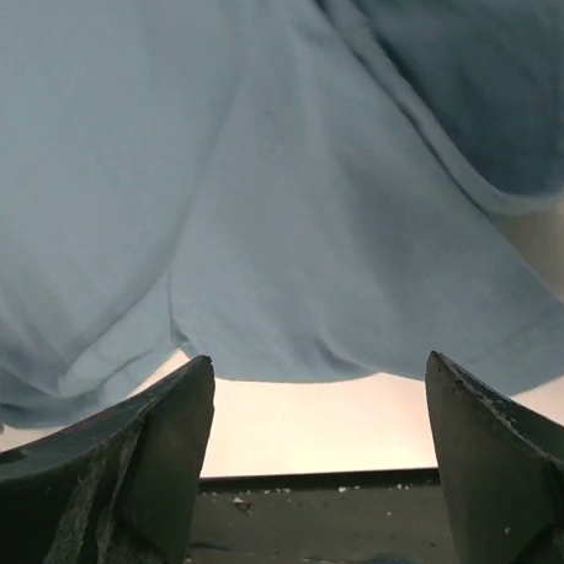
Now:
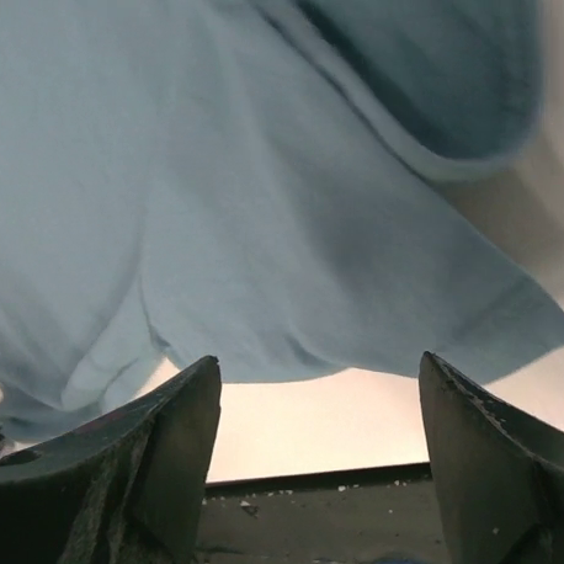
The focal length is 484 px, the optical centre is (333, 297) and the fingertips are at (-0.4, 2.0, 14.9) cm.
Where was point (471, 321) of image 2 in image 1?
[505, 338]
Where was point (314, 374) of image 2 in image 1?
[340, 378]
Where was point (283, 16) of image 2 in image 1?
[368, 52]
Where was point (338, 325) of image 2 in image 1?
[371, 332]
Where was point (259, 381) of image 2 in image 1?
[280, 380]
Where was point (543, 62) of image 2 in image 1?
out of view
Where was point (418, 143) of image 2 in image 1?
[480, 177]
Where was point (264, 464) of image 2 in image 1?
[264, 462]
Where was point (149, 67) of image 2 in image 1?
[217, 77]
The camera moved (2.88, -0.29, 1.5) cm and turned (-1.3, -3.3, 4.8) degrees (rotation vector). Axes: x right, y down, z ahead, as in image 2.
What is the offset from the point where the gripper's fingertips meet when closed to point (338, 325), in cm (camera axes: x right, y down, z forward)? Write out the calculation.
Match in image 1: (371, 332)
Lens distortion: small
Without the rotation = (371, 332) rotated by (1.3, 3.3, -4.8) degrees = (401, 317)
Parallax in x = 401 - 338 = 63 px
Pixels from centre = 401 - 333 = 68 px
Depth = (focal length · move right - pixels from centre · move ahead) / parallax = (484 · 2.88 - 68 · 1.5) / 63 = (1393.92 - 102) / 63 = 1291.92 / 63 = 20.5 cm
Right of the camera = (x - centre x) · depth / focal length = (338 - 333) · 20.5 / 484 = 0.2 cm
Down from the camera = (y - centre y) · depth / focal length = (325 - 297) · 20.5 / 484 = 1.2 cm
From the fingertips = (right, down, depth) - fingertips = (0.2, 1.2, 20.5) - (-0.4, 2.0, 14.9) = (0.6, -0.8, 5.6) cm
Between the fingers? no
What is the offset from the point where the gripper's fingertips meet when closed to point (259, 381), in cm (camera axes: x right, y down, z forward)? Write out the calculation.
Match in image 1: (280, 380)
Lens distortion: small
Without the rotation = (280, 380) rotated by (1.3, 3.3, -4.8) degrees = (315, 371)
Parallax in x = 315 - 259 = 56 px
Pixels from centre = 315 - 333 = -18 px
Depth = (focal length · move right - pixels from centre · move ahead) / parallax = (484 · 2.88 - (-18) · 1.5) / 56 = (1393.92 - (-27)) / 56 = 1420.92 / 56 = 25.4 cm
Right of the camera = (x - centre x) · depth / focal length = (259 - 333) · 25.4 / 484 = -3.9 cm
Down from the camera = (y - centre y) · depth / focal length = (381 - 297) · 25.4 / 484 = 4.4 cm
From the fingertips = (right, down, depth) - fingertips = (-3.9, 4.4, 25.4) - (-0.4, 2.0, 14.9) = (-3.5, 2.4, 10.5) cm
Between the fingers? no
